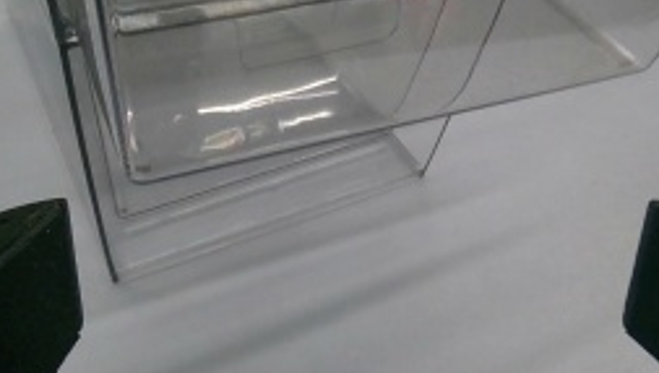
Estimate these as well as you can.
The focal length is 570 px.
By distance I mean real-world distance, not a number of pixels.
| the point at (498, 149) / the point at (574, 152) distance | 45 mm. |
| the point at (191, 259) / the point at (22, 152) distance | 95 mm. |
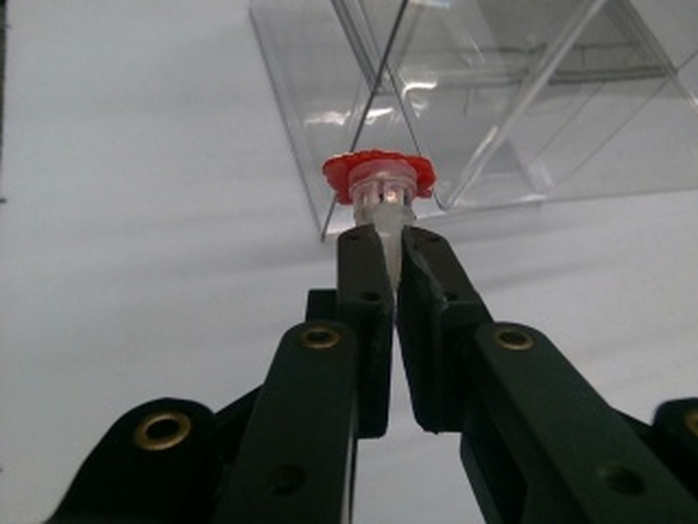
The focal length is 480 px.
| the point at (633, 201) / the red ridged cap at (341, 175) distance | 279 mm. |
| the point at (424, 356) / the point at (511, 477) distance | 25 mm. |
